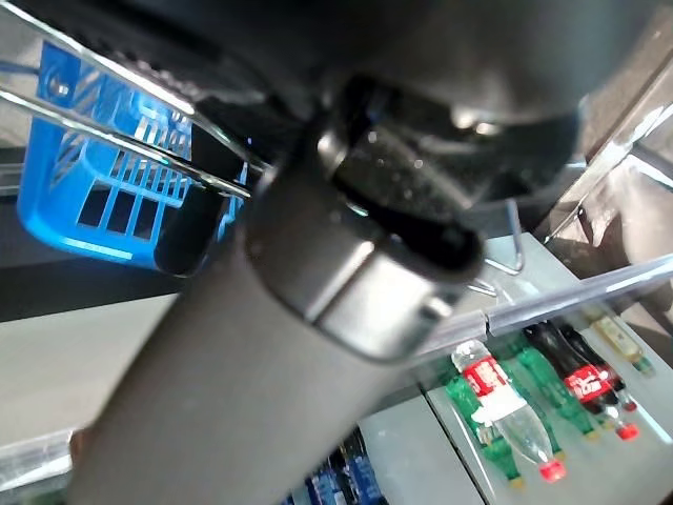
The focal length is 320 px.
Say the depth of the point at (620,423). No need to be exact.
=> approx. 20 inches
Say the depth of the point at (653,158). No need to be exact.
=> approx. 41 inches
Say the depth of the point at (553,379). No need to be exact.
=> approx. 29 inches
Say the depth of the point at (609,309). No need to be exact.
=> approx. 33 inches
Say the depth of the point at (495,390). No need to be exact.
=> approx. 19 inches
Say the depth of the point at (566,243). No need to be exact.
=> approx. 52 inches
